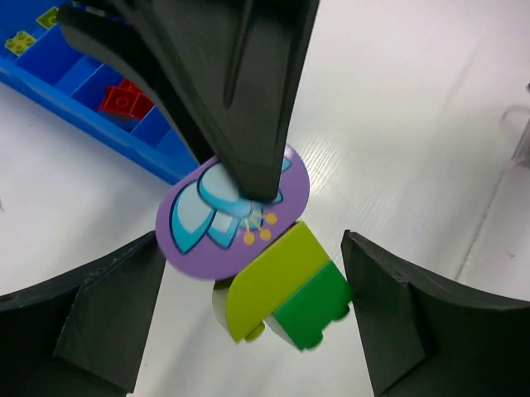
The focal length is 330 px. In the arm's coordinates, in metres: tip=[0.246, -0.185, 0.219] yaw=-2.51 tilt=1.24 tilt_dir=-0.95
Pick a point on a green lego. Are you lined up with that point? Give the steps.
Green lego: pixel (320, 302)
Spot straight below the gripper: (253, 239)
Offset right in the picture ≈ 0.025 m
Offset up in the picture ≈ -0.030 m
Picture right, in the arm's axes = (cos(yaw), sin(yaw)) = (cos(-2.51), sin(-2.51)) = (-0.807, -0.590)
Picture up, in the arm's axes = (-sin(yaw), cos(yaw)) = (0.590, -0.807)
Move = offset right × picture right + offset up × picture up = 0.025 × (-0.807, -0.590) + (-0.030) × (0.590, -0.807) = (-0.038, 0.009) m
Target = tip + move = (0.246, -0.185) + (-0.038, 0.009) = (0.208, -0.176) m
Length of the move = √((-0.038)² + 0.009²) = 0.039 m
Lined up (within 0.02 m)? 0.039 ≥ 0.02, so no
